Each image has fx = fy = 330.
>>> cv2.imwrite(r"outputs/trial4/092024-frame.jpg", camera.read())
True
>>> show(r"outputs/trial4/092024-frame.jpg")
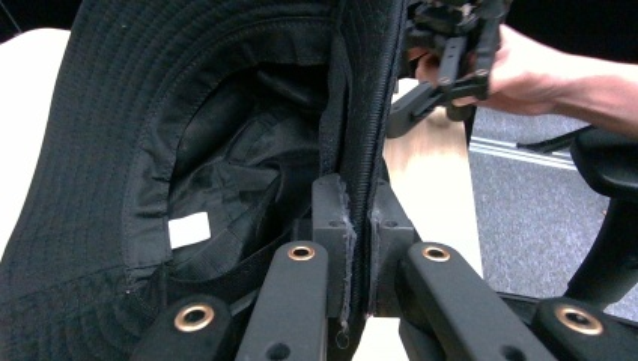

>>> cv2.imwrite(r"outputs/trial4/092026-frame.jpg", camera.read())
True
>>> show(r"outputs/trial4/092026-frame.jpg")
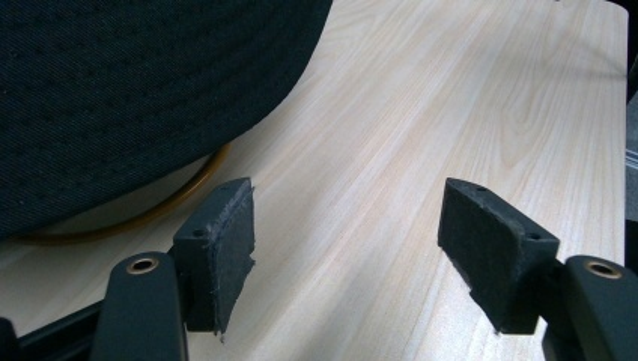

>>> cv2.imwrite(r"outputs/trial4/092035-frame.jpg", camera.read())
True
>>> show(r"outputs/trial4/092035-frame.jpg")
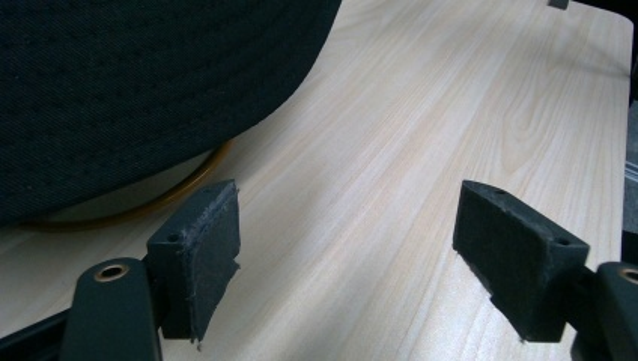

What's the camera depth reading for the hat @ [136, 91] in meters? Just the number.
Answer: 0.102
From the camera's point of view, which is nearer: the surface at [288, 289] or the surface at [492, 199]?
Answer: surface at [492, 199]
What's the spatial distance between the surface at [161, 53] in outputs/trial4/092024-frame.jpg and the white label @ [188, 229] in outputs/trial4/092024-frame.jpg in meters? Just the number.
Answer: 0.123
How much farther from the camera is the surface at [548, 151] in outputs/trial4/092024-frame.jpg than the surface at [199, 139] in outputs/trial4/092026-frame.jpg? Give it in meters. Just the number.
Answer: 1.221
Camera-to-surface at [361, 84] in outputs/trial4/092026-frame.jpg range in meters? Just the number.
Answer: 0.263
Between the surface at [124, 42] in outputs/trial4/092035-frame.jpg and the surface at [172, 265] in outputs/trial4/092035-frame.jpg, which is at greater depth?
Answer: surface at [124, 42] in outputs/trial4/092035-frame.jpg
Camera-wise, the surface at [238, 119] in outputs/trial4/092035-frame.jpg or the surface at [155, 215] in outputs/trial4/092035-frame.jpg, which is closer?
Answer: surface at [238, 119] in outputs/trial4/092035-frame.jpg
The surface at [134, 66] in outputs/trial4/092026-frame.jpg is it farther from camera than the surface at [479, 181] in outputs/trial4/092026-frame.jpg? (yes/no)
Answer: No.
